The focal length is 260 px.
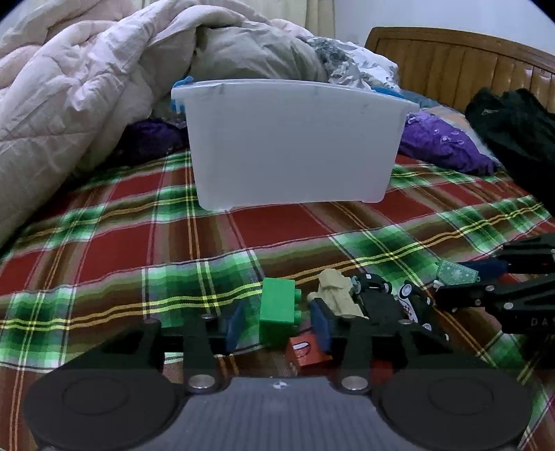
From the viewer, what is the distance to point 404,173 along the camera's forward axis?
39.7 cm

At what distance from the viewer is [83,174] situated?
1.266ft

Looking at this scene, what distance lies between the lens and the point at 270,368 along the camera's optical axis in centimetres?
14.2

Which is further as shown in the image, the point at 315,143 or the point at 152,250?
the point at 315,143

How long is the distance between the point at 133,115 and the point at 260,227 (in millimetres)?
356

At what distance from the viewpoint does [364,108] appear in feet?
0.754

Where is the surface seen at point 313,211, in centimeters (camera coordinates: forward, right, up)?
(28.5, 4.0, 3.7)

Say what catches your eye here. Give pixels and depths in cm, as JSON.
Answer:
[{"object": "green building block", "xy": [278, 312], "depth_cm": 14.2}, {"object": "overturned black toy car", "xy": [378, 295], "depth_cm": 16.3}, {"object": "plaid bedsheet", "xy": [139, 243], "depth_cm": 23.2}, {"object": "beige toy", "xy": [335, 291], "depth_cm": 16.0}, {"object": "rumpled quilt", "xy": [87, 87], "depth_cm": 26.2}, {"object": "white plastic container", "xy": [291, 142], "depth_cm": 24.6}]

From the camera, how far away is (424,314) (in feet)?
0.491

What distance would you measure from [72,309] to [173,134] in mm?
398

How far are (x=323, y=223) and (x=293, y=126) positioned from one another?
0.104 meters

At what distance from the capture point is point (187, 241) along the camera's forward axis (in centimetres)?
23.7

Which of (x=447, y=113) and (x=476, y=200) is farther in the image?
(x=447, y=113)

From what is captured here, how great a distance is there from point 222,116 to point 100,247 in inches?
7.28

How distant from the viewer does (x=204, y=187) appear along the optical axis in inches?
10.54

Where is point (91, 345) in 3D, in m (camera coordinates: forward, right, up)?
(0.140, -0.134, -0.073)

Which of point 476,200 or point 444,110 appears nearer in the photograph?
point 476,200

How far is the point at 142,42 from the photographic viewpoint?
310mm
